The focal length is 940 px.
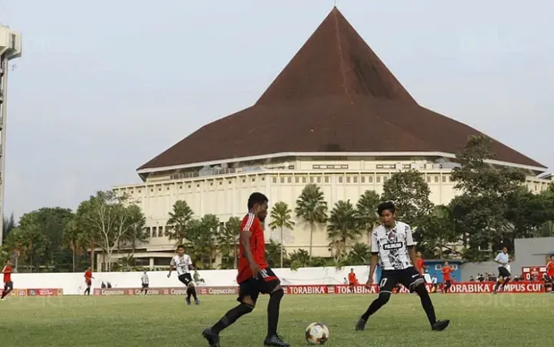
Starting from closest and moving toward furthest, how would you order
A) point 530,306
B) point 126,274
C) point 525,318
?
point 525,318 → point 530,306 → point 126,274

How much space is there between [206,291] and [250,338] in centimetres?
4358

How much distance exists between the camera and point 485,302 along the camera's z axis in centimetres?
2547

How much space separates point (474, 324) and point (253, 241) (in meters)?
5.32

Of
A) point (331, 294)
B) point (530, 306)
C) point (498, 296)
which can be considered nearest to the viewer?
point (530, 306)

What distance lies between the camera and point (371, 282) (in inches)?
512

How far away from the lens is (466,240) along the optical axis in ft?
261

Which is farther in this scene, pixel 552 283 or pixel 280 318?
pixel 552 283

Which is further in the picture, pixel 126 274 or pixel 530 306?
pixel 126 274

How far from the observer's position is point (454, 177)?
71875 millimetres

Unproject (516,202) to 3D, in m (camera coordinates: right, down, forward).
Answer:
(19.10, 2.32, 75.00)

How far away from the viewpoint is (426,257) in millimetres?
77125

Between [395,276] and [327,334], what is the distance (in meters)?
2.23

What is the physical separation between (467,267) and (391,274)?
59.5m

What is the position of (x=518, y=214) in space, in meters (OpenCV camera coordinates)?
(19.68, 3.34, 76.50)

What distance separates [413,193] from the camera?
7956 cm

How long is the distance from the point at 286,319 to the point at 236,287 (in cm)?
3765

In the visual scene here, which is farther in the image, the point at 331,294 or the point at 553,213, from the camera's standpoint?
the point at 553,213

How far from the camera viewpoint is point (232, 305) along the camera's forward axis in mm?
27344

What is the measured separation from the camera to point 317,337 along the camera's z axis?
1077 centimetres

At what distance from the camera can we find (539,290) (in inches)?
1577

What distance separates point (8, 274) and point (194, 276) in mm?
19655

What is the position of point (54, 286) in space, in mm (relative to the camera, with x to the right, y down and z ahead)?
(-16181, 8192, 68312)
